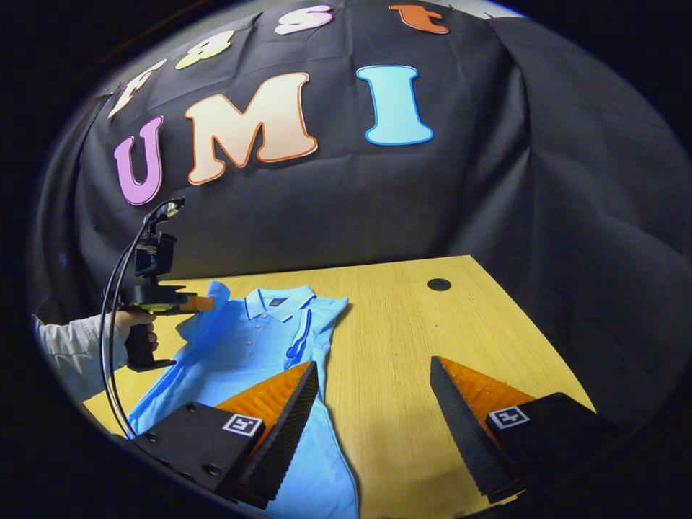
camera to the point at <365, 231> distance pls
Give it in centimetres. Approximately 59.5 centimetres
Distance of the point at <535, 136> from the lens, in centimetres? Approximately 43.5 centimetres
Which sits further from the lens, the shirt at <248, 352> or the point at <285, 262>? The point at <285, 262>
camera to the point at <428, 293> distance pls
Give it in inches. Approximately 18.2 inches
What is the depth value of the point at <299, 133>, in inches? Approximately 18.6 inches
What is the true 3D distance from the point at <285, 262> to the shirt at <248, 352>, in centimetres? Approximately 33.3 centimetres
